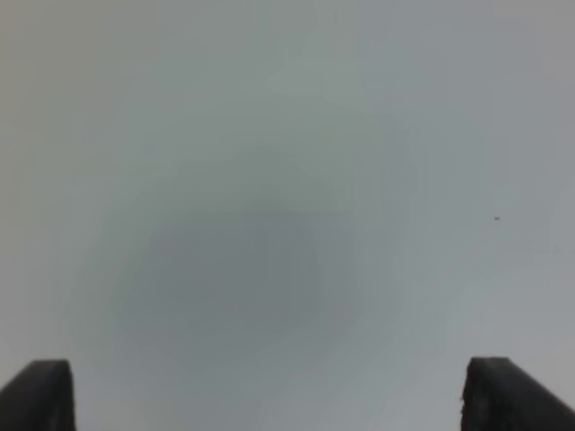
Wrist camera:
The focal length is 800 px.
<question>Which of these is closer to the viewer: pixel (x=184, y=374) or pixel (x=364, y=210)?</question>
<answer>pixel (x=184, y=374)</answer>
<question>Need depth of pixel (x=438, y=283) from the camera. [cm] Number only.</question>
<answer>43.9</answer>
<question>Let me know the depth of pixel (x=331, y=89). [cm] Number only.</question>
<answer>54.1</answer>
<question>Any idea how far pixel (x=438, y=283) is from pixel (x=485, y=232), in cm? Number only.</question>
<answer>4.8</answer>
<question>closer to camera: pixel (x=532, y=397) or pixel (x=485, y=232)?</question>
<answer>pixel (x=532, y=397)</answer>
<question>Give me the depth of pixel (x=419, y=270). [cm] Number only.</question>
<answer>44.3</answer>
